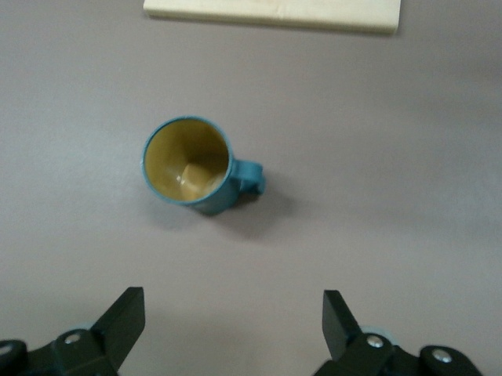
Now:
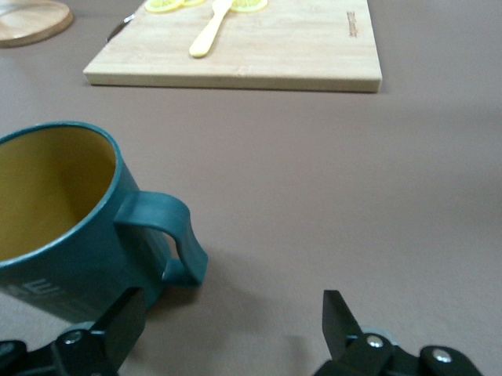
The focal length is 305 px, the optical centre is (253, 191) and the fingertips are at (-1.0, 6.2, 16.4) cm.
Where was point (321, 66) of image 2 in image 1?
[348, 8]
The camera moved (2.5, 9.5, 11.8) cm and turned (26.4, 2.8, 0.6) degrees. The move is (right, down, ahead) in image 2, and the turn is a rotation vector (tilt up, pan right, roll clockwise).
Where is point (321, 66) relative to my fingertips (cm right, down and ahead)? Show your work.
Same point in image 1: (348, 8)
Lens distortion: small
Without the rotation = (348, 8) rotated by (-26.4, -2.8, -0.6) degrees = (319, 167)
Shift in y = 167 - 66 = 101 px
Pixels from centre = 167 - 191 = -24 px
Depth = (focal length × move down - pixels from centre × move ahead) / shift = (305 × 9.5 - (-24) × 11.8) / 101 = (2897.5 - (-283.2)) / 101 = 3180.7 / 101 = 31.5 cm
Right of the camera = (x - centre x) × depth / focal length = (321 - 253) × 31.5 / 305 = 7.0 cm
Down from the camera = (y - centre y) × depth / focal length = (66 - 191) × 31.5 / 305 = -12.9 cm
From the fingertips = (right, down, depth) - fingertips = (7.0, -12.9, 31.5) - (-1.0, 6.2, 16.4) = (8.0, -19.1, 15.1) cm
Is that point where the fingertips would close? no
